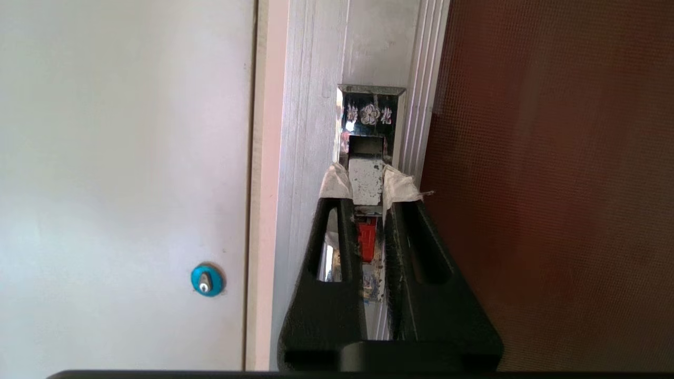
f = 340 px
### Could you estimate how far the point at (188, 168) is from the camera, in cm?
42.7 cm

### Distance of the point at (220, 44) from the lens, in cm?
37.5 cm

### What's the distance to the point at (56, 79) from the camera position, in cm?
41.9 cm

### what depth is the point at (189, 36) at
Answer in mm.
380 mm

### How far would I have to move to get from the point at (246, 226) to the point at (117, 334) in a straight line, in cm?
29.2 cm

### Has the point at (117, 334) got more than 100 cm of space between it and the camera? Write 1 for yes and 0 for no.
0

